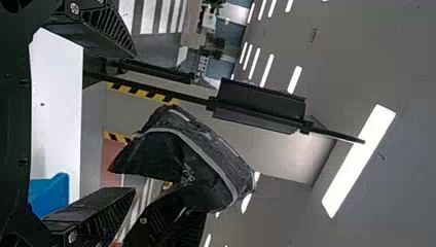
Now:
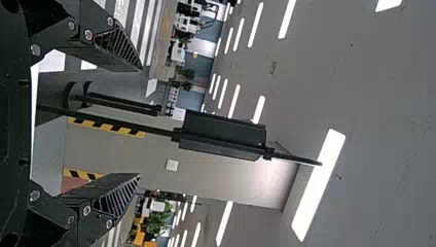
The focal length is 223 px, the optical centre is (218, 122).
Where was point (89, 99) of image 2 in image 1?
[125, 65]
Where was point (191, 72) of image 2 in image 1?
[222, 40]
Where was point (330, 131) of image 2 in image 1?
[377, 106]
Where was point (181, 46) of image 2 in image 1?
[213, 12]
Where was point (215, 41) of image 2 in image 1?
[248, 7]
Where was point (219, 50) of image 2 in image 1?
[252, 17]
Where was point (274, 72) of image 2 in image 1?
[313, 40]
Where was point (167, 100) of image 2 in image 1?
[196, 69]
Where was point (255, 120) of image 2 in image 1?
[290, 92]
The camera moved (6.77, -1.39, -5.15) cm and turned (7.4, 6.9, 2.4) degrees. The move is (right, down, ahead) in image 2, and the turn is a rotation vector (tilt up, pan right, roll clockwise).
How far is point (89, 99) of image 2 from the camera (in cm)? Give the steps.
In image 1: (125, 65)
Lens distortion: small
Without the rotation = (125, 65) rotated by (-7.4, -6.9, -2.4) degrees = (93, 97)
Parallax in x = 93 - 89 = 4 px, too small to triangulate
Depth by eye ~ 230.4 cm
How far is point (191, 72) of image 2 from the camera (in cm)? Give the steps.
In image 1: (222, 40)
Lens distortion: small
Without the rotation = (222, 40) rotated by (-7.4, -6.9, -2.4) degrees = (193, 71)
Parallax in x = 193 - 191 = 2 px, too small to triangulate
Depth by eye ~ 870.1 cm
